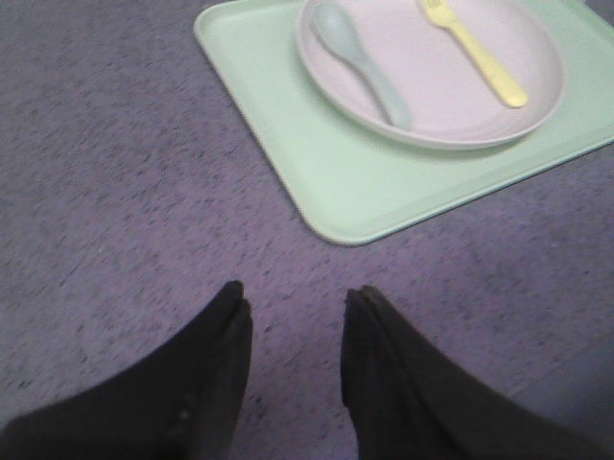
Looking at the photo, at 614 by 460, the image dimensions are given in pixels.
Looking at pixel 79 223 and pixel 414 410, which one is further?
pixel 79 223

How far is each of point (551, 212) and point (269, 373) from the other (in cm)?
23.4

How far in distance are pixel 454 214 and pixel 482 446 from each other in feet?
0.963

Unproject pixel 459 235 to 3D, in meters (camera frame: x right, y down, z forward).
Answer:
(0.106, 0.019, 0.331)

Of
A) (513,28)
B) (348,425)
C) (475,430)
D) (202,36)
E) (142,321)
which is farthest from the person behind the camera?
(513,28)

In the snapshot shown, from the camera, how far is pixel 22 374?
258 millimetres

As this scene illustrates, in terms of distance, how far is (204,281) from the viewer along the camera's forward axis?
0.972 ft

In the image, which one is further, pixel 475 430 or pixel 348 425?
pixel 348 425

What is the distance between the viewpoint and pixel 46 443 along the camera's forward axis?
0.186ft

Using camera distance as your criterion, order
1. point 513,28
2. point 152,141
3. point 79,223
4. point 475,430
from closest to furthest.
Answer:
point 475,430 → point 79,223 → point 152,141 → point 513,28

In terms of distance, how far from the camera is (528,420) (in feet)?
0.223

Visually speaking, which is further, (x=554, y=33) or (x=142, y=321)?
(x=554, y=33)

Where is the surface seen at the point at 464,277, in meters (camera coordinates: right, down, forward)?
(0.104, 0.046, 0.314)

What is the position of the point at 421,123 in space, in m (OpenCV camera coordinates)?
(0.092, -0.069, 0.382)

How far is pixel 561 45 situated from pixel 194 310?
0.416 metres

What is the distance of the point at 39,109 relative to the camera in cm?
35.9

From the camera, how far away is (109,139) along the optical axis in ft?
1.146

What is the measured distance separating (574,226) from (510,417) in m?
0.320

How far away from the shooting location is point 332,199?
33.6 cm

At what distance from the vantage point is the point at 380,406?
0.092 m

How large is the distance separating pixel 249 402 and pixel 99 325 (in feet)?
0.325

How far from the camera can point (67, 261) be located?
0.971 feet
